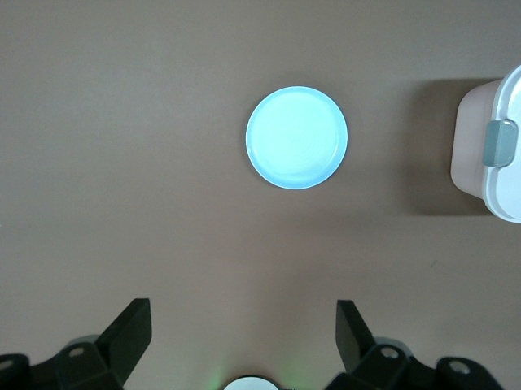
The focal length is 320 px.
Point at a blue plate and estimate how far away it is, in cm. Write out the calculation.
Pixel: (296, 138)
Edge pixels: (296, 86), (296, 188)
Size in the image = 188 - 86 = 102 px
Physical size: about 18.6 cm
Distance = focal length * physical size / size in the image = 320 * 18.6 / 102 = 58.4 cm
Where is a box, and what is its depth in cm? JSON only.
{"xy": [492, 150], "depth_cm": 44.7}
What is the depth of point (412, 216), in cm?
62.7
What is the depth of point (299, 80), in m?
0.57
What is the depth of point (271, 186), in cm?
61.4
